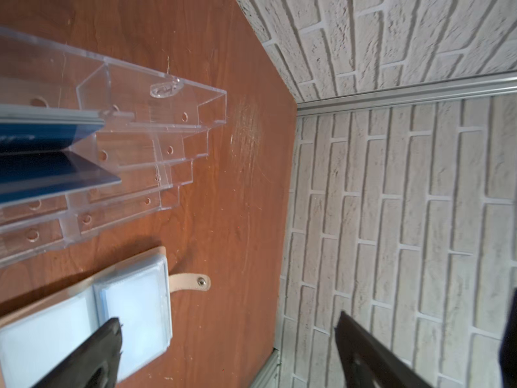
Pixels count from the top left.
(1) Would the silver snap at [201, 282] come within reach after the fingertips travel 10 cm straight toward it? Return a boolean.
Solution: false
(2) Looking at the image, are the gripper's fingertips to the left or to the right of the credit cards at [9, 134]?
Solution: right
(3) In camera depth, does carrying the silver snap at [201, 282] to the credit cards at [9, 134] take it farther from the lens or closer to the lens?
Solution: closer
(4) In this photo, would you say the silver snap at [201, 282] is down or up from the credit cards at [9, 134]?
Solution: down
